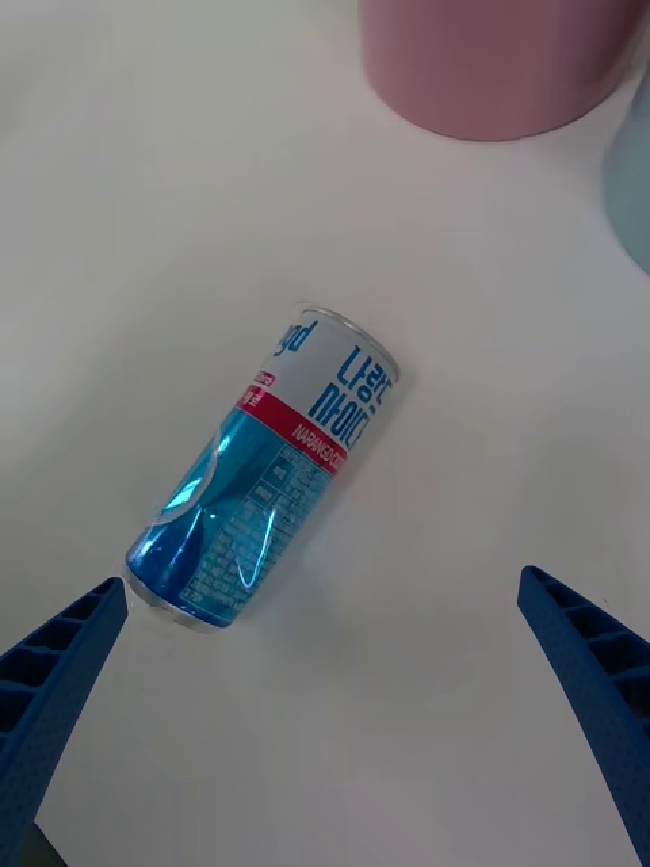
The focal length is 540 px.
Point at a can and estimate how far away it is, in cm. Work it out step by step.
Location: (264, 463)
Edges: (166, 609), (365, 331)
Size in the image = √((365 - 166)² + (609 - 331)²) = 342 px
Real size ≈ 12.9 cm
Depth = focal length · real size / size in the image = 540 · 12.9 / 342 = 20.4 cm
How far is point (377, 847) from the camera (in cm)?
21.1
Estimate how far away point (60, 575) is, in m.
0.26
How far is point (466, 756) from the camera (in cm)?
21.4
